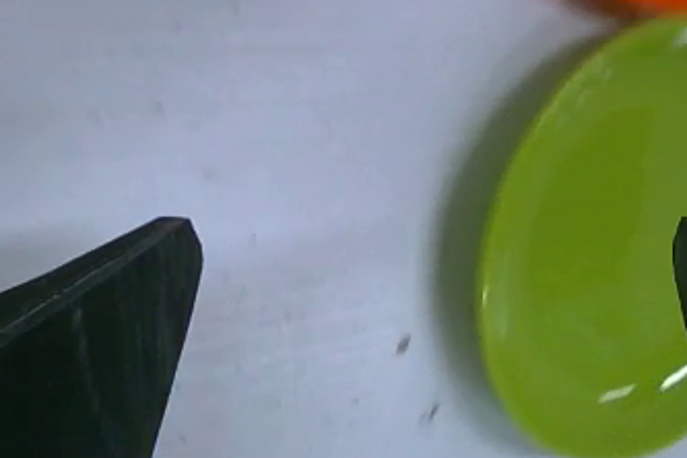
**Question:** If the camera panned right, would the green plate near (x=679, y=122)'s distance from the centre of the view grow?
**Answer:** no

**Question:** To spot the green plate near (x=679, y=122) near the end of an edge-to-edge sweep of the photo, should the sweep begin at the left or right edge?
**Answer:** left

